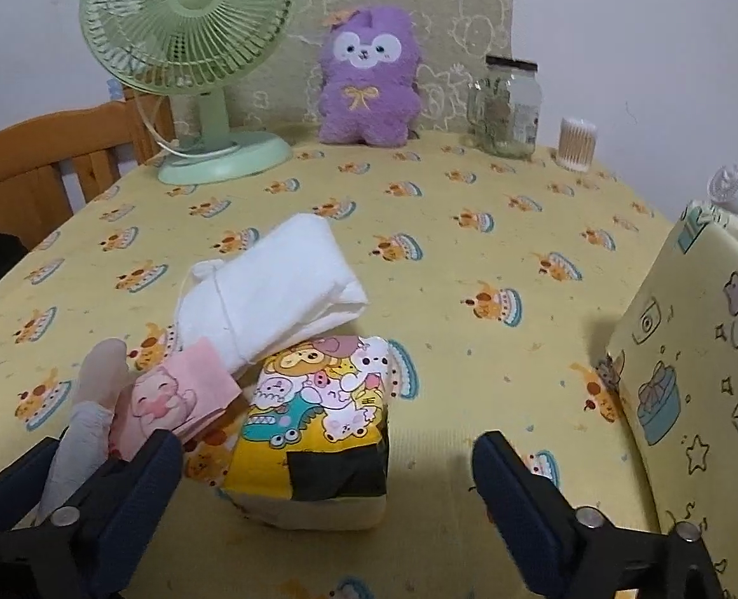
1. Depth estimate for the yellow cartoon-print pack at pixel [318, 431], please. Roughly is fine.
Approximately 12 cm.
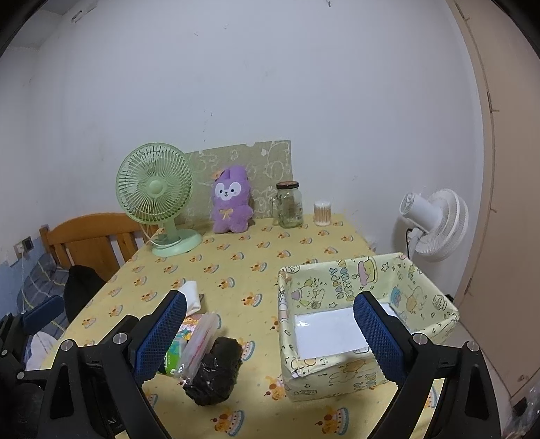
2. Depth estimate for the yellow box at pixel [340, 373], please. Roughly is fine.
Approximately 15 cm.
